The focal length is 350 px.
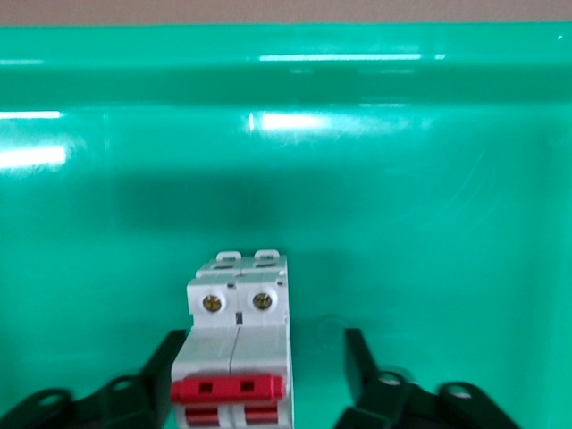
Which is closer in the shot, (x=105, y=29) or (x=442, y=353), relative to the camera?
(x=105, y=29)

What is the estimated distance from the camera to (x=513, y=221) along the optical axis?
0.529ft

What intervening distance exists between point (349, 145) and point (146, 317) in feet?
0.418

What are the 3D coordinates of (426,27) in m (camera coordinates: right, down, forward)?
(0.049, -0.067, 0.121)

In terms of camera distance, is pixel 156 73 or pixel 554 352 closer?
pixel 156 73

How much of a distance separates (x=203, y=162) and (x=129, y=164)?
0.034 meters

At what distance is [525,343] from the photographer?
172 mm

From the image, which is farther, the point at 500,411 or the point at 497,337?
the point at 497,337

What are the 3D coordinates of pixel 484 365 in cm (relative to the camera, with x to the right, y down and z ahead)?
(10.0, 7.6, 17.4)

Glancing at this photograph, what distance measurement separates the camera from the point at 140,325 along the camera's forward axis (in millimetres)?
170

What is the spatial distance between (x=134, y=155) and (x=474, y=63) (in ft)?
0.474

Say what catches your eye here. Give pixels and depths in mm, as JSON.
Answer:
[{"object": "breaker", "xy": [238, 349], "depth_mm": 113}]

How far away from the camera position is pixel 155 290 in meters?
0.167

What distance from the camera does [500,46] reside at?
4.90 inches

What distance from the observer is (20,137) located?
15.3 centimetres

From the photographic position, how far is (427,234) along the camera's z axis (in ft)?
0.533

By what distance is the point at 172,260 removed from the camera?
0.538ft

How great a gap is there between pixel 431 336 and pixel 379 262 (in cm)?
4.8
